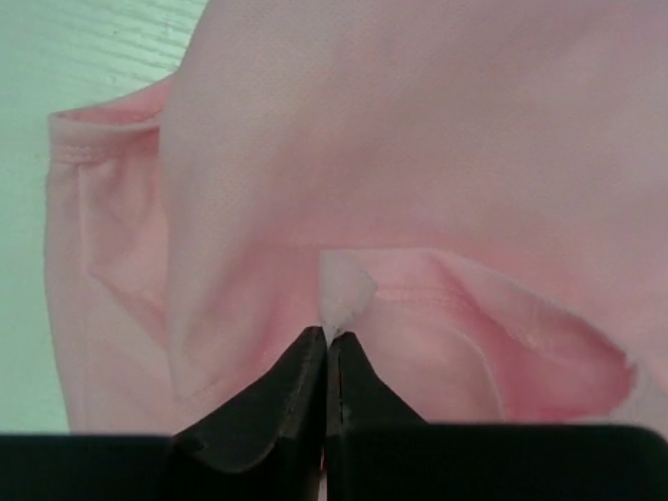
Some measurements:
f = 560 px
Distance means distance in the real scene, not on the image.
The spot at pixel (641,349) and the spot at pixel (147,56) are 199 millimeters apart.
From the lens, the spot at pixel (556,29) is about 196 millimeters away.
The depth at the spot at pixel (147,56) is 200 millimeters.
